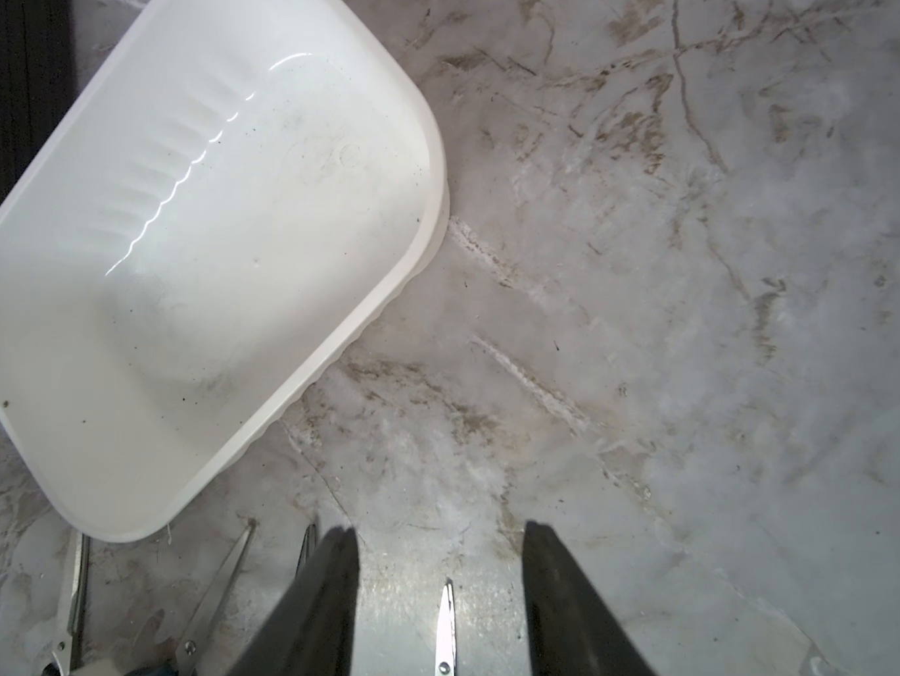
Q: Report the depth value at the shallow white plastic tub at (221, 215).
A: 26 centimetres.
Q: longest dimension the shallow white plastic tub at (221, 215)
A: 25 centimetres.
